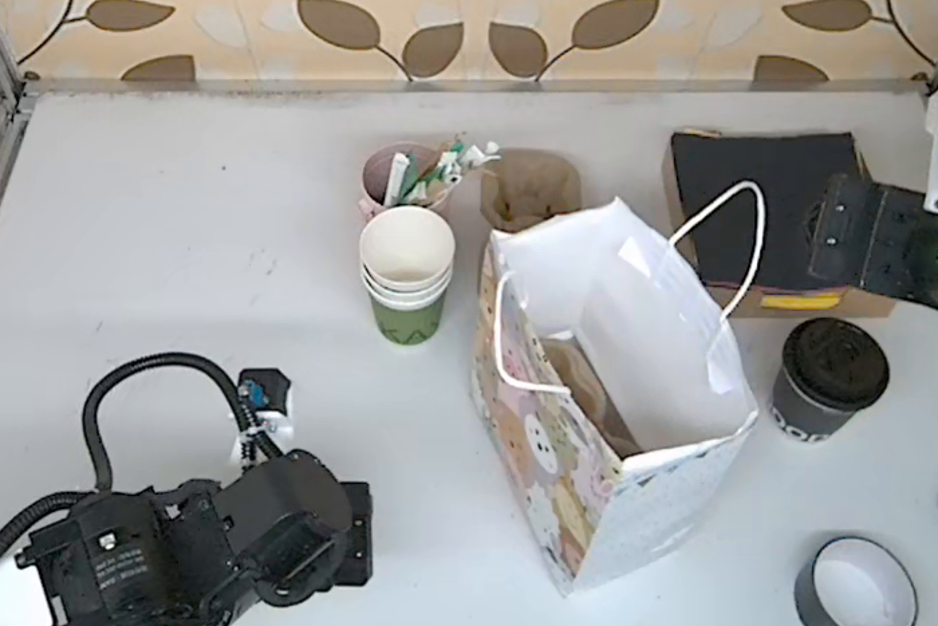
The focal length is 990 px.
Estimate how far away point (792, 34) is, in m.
1.193
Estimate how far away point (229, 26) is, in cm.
119.3
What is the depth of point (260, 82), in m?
1.262
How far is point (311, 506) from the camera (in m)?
0.544
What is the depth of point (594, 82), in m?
1.257
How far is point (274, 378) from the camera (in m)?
0.679
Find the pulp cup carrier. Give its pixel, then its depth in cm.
(578, 376), 91.8 cm
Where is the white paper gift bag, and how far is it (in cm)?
(614, 405), 90.0 cm
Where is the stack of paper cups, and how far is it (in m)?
(405, 259), 0.967 m
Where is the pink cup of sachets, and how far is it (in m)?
(393, 173), 0.900 m
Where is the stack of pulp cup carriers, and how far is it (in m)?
(523, 186), 1.103 m
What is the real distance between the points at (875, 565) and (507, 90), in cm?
67.2
